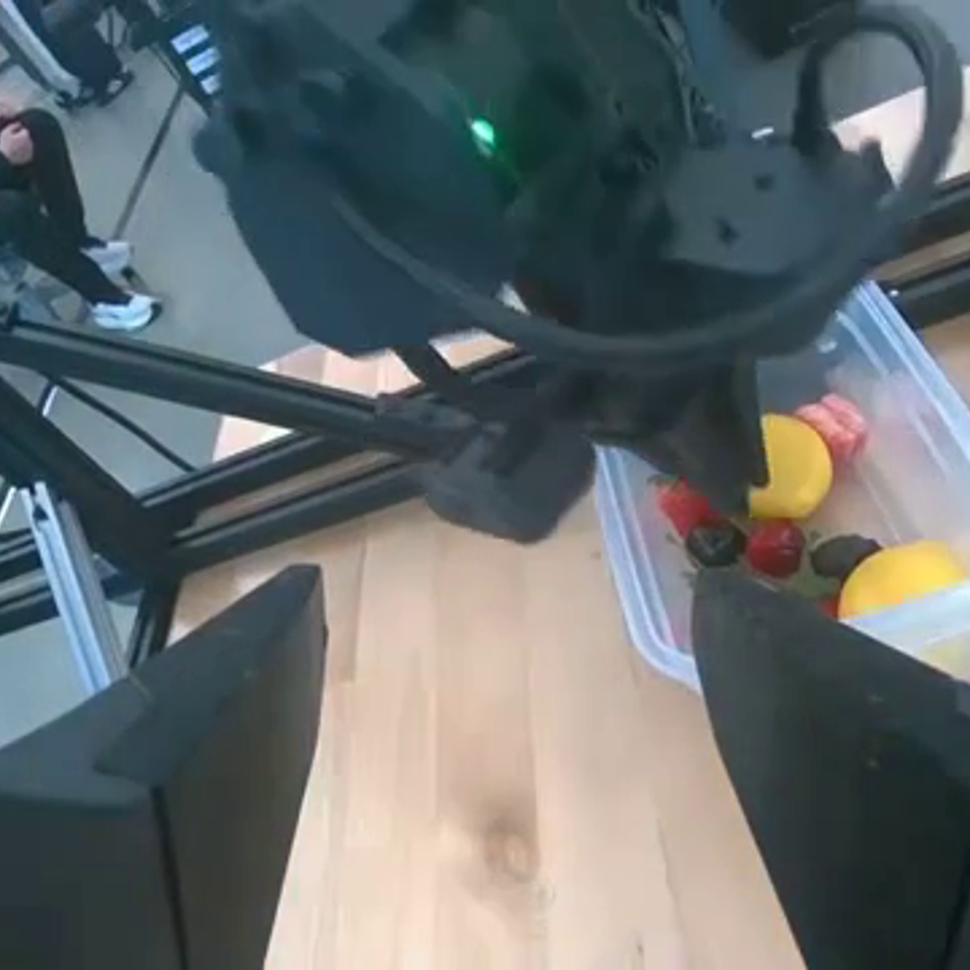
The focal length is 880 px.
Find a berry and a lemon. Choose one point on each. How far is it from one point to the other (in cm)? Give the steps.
Berry: at (780, 540), depth ≈ 35.3 cm
Lemon: at (909, 569), depth ≈ 30.4 cm
Offset across the image ≈ 2.7 cm
Depth offset = 35.3 - 30.4 = 4.9 cm
Distance = √(offset across the image² + depth offset²) = √(2.7² + 4.9²) = 5.6 cm
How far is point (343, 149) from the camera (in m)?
0.182
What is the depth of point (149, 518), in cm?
56.0
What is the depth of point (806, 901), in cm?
8.0
